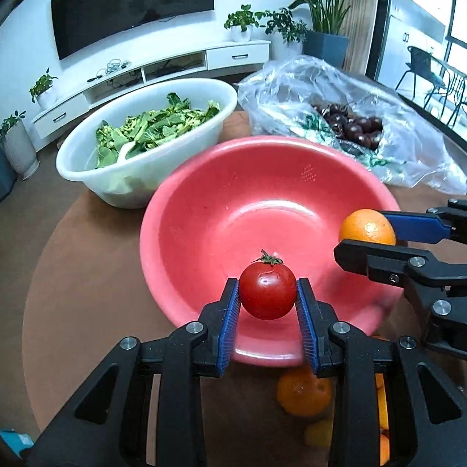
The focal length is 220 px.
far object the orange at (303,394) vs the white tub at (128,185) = white tub
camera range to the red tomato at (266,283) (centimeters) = 10.7
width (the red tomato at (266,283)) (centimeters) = 3.2
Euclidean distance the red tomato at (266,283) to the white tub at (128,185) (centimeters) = 16.1
